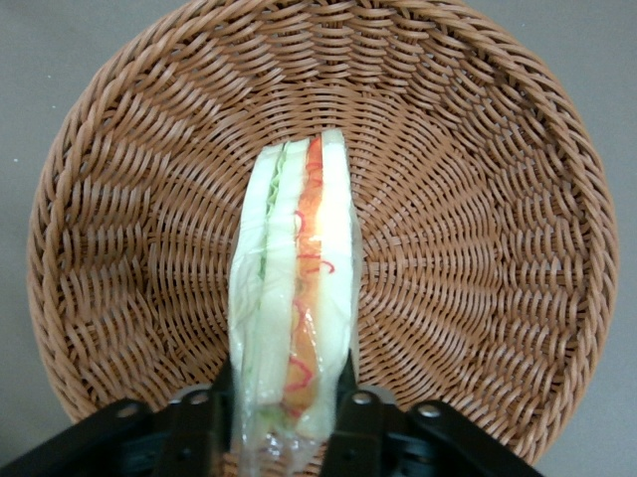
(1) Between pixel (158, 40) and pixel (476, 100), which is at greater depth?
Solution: Pixel (476, 100)
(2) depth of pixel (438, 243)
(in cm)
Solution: 23.9 centimeters
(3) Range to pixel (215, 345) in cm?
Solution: 23.4 centimeters
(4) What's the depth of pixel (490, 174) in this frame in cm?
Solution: 23.5 centimeters
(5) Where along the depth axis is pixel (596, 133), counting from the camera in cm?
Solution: 25.5 centimeters
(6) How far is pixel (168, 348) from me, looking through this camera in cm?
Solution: 23.1 centimeters
